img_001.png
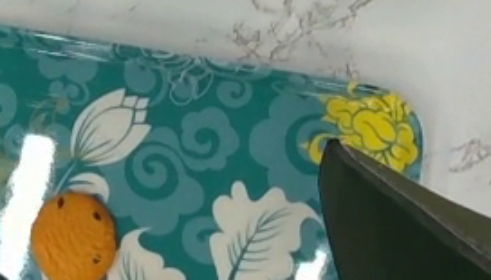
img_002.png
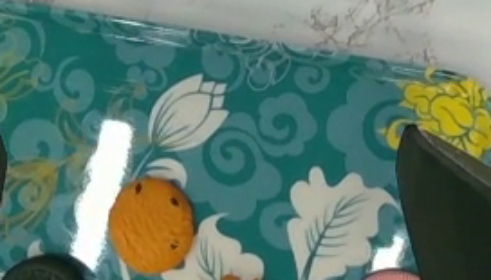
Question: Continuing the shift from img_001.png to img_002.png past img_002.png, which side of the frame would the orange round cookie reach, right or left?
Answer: right

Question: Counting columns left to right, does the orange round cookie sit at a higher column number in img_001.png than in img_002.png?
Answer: no

